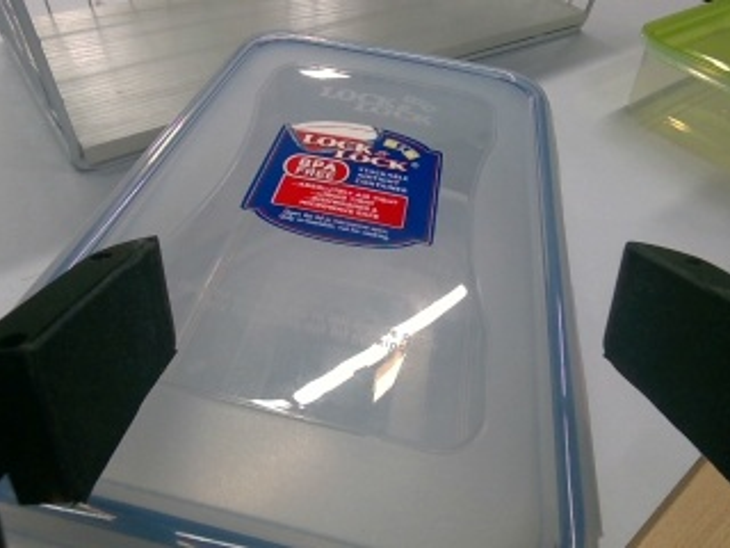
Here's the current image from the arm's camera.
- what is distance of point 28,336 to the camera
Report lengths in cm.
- About 6.1 centimetres.
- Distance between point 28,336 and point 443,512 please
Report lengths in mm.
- About 133 millimetres.
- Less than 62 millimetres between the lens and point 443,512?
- No.
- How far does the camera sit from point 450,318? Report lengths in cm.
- About 20.3 centimetres.
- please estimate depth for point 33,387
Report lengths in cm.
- About 6.0 centimetres.
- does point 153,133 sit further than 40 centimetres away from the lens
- No.
